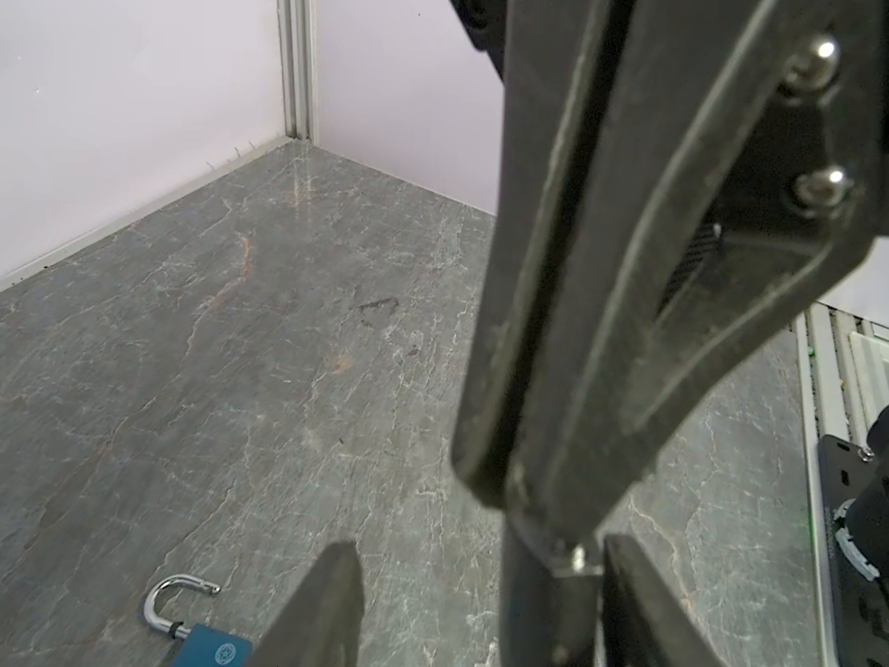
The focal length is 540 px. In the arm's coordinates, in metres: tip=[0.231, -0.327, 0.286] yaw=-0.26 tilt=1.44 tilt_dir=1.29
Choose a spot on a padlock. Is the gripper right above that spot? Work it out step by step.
Padlock: at (206, 664)
Where the gripper would land: (466, 577)
Offset right in the image: about -0.112 m
Offset up in the image: about 0.081 m (as if seen from straight overhead; perspective puts the point's pixel below the landing spot)
Image right, in the arm's axes = (cos(yaw), sin(yaw)) = (cos(-0.26), sin(-0.26)) = (0.966, -0.257)
Image up, in the arm's axes = (-sin(yaw), cos(yaw)) = (0.257, 0.966)
Move = offset right * image right + offset up * image up = -0.112 * (0.966, -0.257) + 0.081 * (0.257, 0.966) = (-0.087, 0.107) m
Target = tip + move = (0.231, -0.327) + (-0.087, 0.107) = (0.144, -0.220) m
Distance to move = sqrt((-0.087)^2 + 0.107^2) = 0.138 m
Lined up (within 0.02 m)? 0.138 >= 0.02, so no
